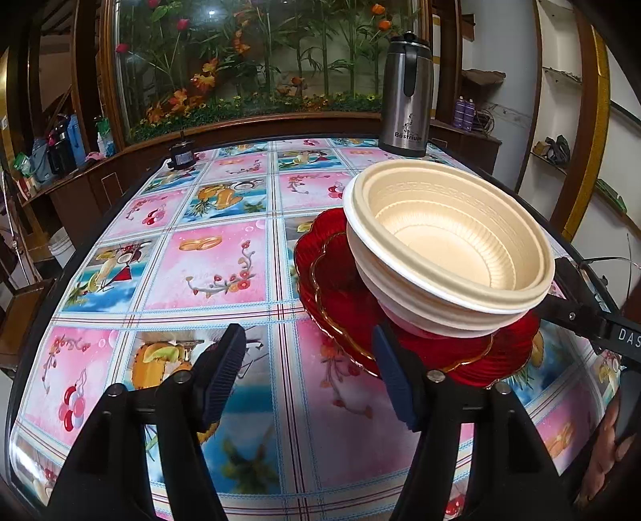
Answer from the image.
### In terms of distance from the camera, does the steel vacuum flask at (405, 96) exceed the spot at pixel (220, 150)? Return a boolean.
False

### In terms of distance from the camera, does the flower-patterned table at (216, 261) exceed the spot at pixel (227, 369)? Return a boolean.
True

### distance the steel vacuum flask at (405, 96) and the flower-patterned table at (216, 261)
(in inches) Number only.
20.2

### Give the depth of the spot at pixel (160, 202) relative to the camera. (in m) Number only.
0.364

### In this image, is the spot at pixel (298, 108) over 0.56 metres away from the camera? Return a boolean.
True

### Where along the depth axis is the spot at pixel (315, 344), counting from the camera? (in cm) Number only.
17.3

